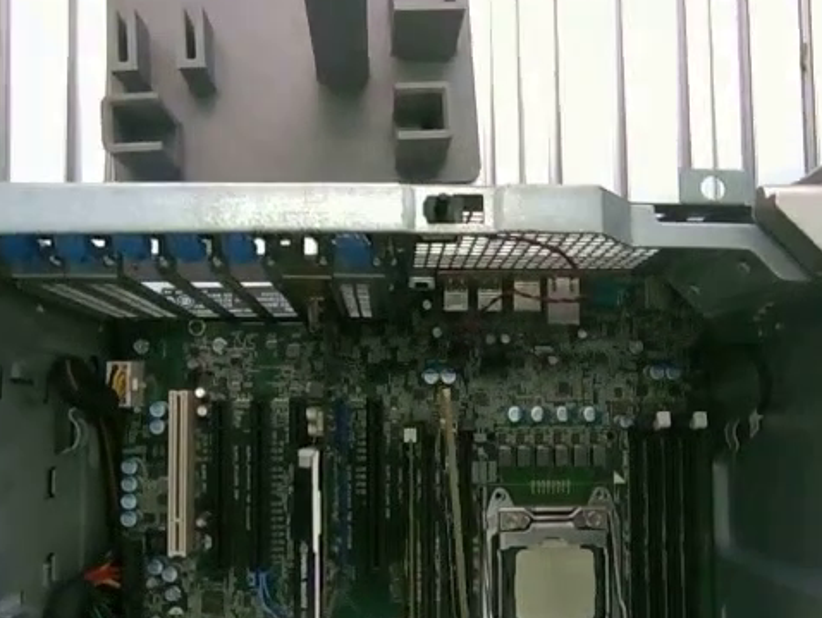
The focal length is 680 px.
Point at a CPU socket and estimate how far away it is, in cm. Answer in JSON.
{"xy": [552, 572], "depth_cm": 36.5}
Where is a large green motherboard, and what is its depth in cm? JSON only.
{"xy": [343, 541], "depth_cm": 36.6}
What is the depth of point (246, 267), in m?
0.263
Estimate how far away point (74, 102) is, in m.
0.388
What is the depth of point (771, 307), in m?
0.297
